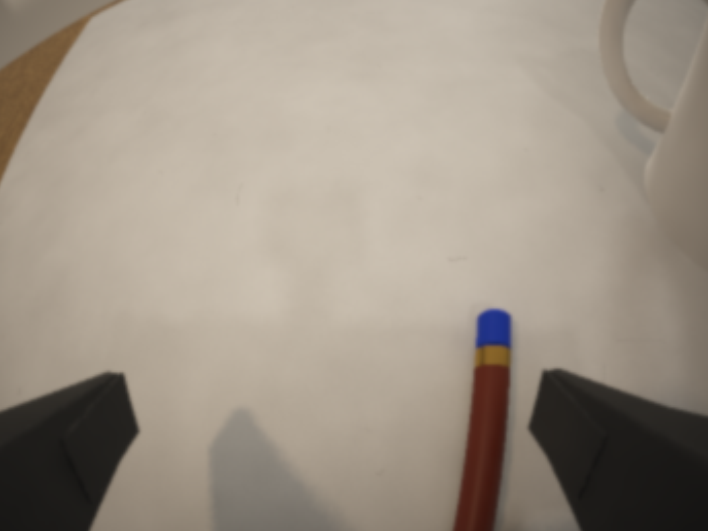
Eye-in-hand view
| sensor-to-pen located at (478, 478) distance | 7.7 cm |
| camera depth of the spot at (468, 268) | 11.6 cm |
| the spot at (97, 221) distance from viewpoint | 14.9 cm |
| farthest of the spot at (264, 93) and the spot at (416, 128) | The spot at (264, 93) |
